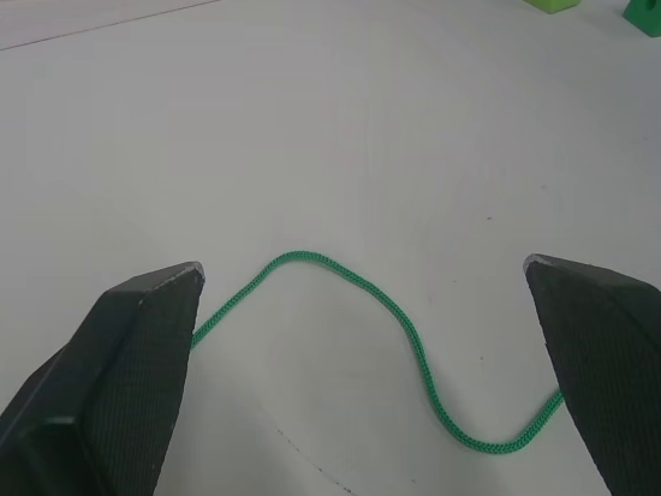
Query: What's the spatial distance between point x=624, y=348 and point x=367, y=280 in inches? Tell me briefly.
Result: Close to 3.9 inches.
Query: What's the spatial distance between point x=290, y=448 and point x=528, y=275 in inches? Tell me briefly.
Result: Close to 3.1 inches.
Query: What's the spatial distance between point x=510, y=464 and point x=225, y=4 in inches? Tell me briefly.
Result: Close to 11.8 inches.
